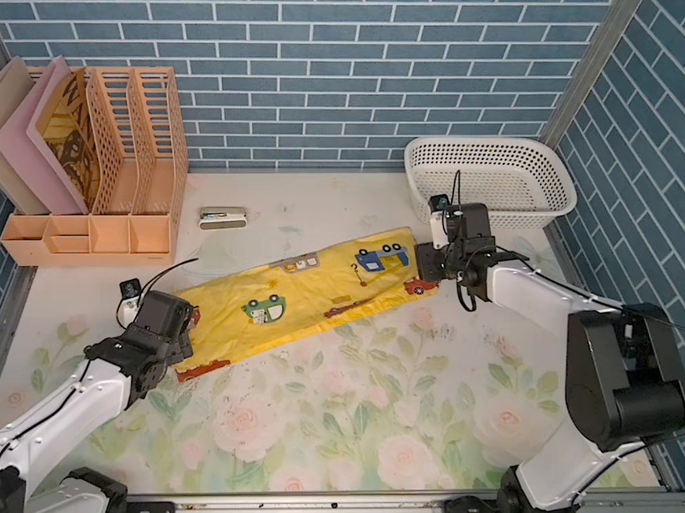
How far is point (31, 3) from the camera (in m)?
0.939
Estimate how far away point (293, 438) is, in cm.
83.8
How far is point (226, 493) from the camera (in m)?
0.784
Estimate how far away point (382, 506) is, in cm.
78.7
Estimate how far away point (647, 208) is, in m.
0.897
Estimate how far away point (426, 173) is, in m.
1.236
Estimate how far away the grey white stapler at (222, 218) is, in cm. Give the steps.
Real size ≈ 11.3 cm
Endpoints: (197, 218), (248, 218)
Size in pixels = 248 − 197 = 51 px
Focal length ≈ 500 px
Distance = focal length × real size ÷ size in pixels = 500 × 11.3 ÷ 51 = 110.8 cm
